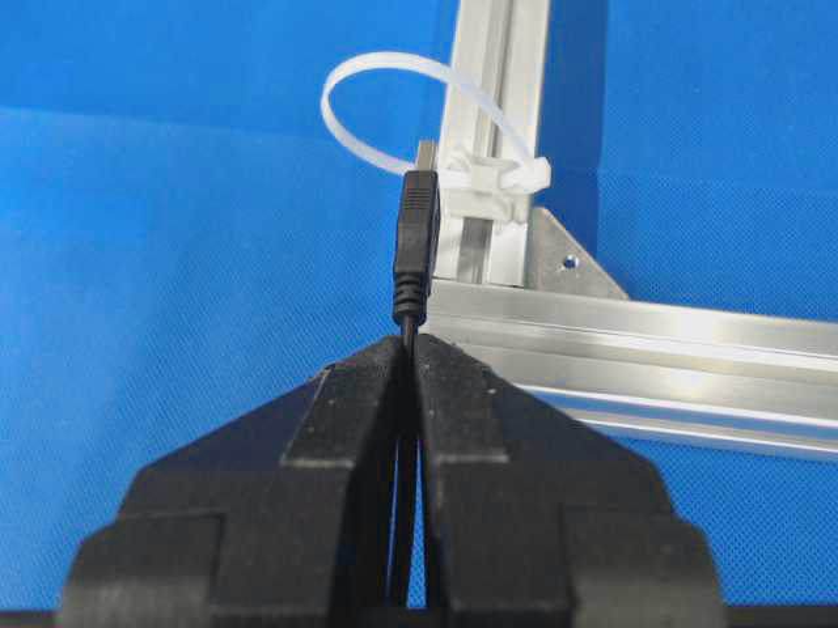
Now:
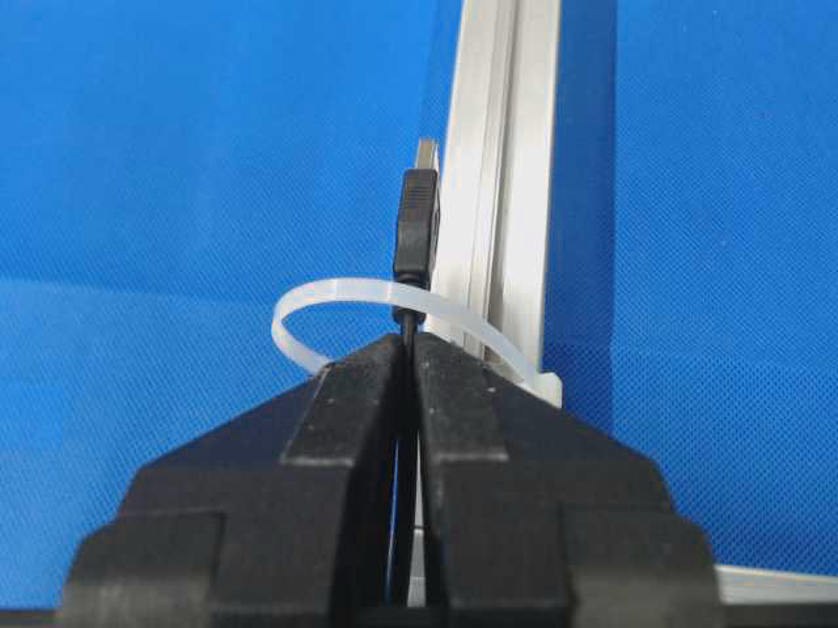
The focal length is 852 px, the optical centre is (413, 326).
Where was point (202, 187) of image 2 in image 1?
[258, 44]
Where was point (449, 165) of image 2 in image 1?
[466, 11]
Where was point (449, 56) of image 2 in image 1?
out of view
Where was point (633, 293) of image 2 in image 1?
[621, 128]
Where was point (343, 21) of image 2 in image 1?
out of view
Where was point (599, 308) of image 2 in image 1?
[591, 139]
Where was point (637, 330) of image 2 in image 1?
[622, 156]
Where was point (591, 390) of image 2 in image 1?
[581, 202]
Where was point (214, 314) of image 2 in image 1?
[268, 142]
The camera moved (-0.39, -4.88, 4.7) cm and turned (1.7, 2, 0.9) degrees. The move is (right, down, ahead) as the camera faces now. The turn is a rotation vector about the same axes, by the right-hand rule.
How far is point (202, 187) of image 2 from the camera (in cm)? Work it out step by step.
Match in image 1: (258, 44)
Lens distortion: small
With the camera's turn undone = (258, 44) rotated by (-1.7, -2, -0.9) degrees = (224, 73)
Disparity in y = 73 - 187 = -114 px
Pixels from centre = 73 - 326 = -253 px
Depth = (focal length × move down - pixels from centre × move ahead) / disparity = (852 × (-4.88) - (-253) × 4.7) / (-114) = (-4157.76 - (-1189.1)) / (-114) = -2968.66 / (-114) = 26.0 cm
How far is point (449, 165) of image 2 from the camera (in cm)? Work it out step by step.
Match in image 1: (466, 11)
Lens distortion: small
With the camera's turn undone = (466, 11) rotated by (-1.7, -2, -0.9) degrees = (431, 39)
Disparity in y = 39 - 165 = -126 px
Pixels from centre = 39 - 326 = -287 px
Depth = (focal length × move down - pixels from centre × move ahead) / disparity = (852 × (-4.88) - (-287) × 4.7) / (-126) = (-4157.76 - (-1348.9)) / (-126) = -2808.86 / (-126) = 22.3 cm
